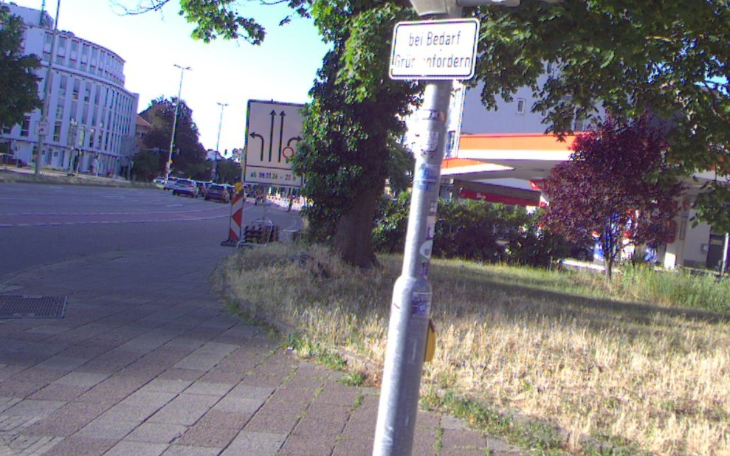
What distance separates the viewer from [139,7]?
11570 millimetres

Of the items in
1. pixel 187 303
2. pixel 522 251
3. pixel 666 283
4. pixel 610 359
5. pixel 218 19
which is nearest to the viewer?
pixel 610 359

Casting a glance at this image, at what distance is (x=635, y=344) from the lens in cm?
781

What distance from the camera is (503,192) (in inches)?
1874

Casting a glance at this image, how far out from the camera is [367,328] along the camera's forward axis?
729cm

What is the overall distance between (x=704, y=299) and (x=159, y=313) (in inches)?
379

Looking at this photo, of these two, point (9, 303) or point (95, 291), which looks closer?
point (9, 303)

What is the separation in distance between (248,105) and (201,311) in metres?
10.8

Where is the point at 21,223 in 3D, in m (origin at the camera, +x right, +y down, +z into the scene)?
(-7.89, -0.10, 18.24)

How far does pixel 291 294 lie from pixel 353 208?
319cm

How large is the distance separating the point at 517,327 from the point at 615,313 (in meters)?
3.92

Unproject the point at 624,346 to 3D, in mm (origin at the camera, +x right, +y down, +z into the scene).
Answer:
(2756, 1215, 7468)

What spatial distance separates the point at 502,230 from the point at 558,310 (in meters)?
8.96

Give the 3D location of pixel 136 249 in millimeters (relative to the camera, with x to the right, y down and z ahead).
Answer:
(-4824, 425, 16502)

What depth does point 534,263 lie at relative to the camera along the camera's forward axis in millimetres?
18304

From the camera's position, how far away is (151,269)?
1173cm

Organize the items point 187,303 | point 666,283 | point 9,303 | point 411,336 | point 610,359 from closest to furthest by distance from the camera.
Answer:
point 610,359, point 411,336, point 9,303, point 187,303, point 666,283

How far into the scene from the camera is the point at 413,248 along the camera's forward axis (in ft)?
59.7

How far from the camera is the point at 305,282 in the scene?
10.3 meters

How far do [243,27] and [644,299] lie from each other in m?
8.45

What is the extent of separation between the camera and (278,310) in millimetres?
8061

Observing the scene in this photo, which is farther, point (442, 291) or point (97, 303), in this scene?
point (442, 291)

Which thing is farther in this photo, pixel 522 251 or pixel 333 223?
pixel 522 251
